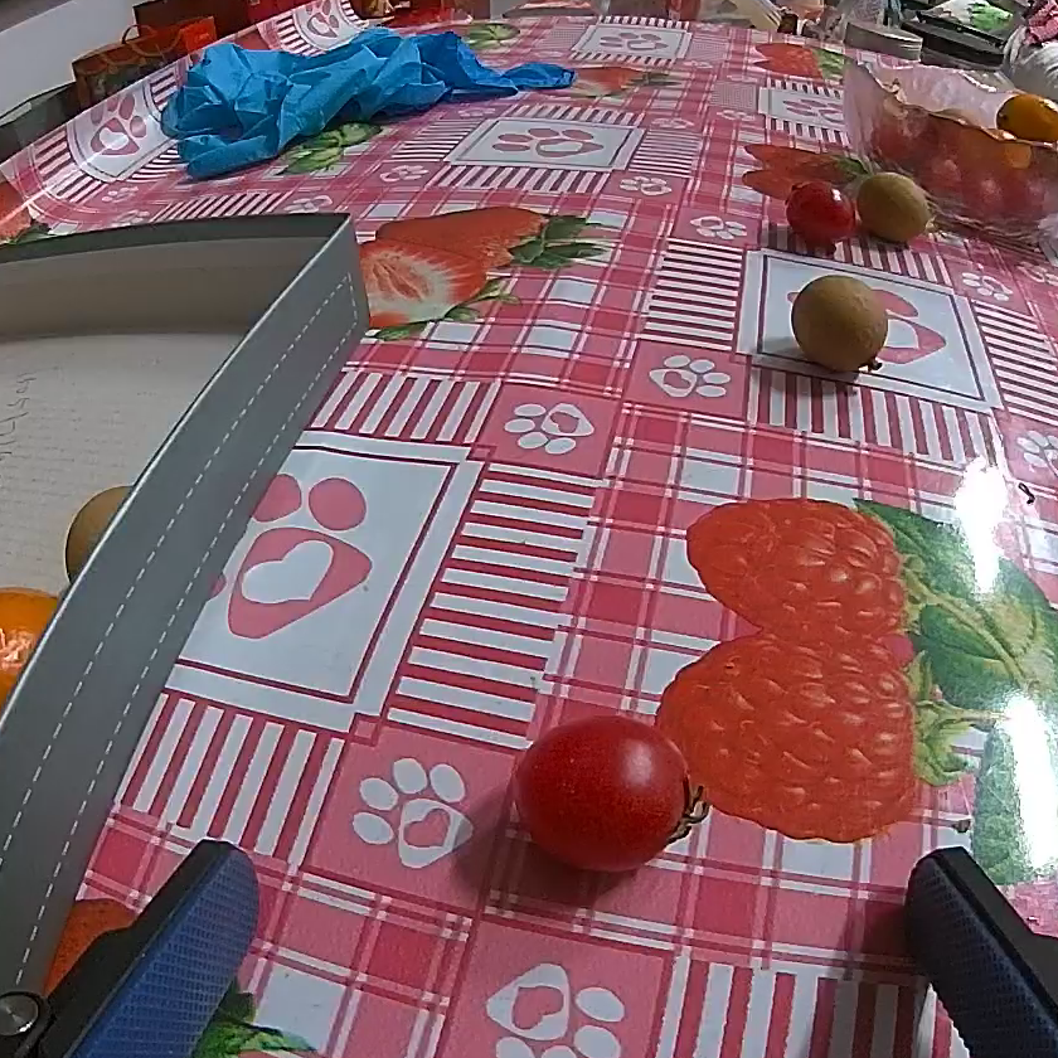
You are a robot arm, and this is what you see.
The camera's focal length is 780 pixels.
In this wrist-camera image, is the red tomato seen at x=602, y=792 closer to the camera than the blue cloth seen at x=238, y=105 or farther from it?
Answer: closer
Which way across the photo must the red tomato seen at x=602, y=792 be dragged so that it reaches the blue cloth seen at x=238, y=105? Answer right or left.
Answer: left
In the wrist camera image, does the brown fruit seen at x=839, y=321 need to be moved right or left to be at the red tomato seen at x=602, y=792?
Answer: left
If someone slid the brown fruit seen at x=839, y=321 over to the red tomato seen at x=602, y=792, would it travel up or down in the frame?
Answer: down
